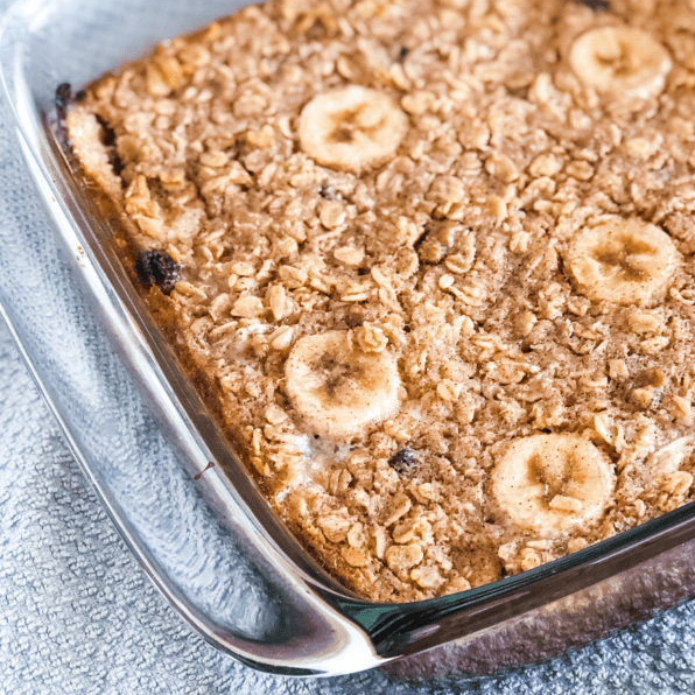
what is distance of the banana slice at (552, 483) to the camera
41.4 cm
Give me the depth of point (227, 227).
46.1 cm
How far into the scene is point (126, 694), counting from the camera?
43.3 cm
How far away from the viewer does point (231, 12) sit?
51.3 cm
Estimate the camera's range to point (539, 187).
46.5 cm
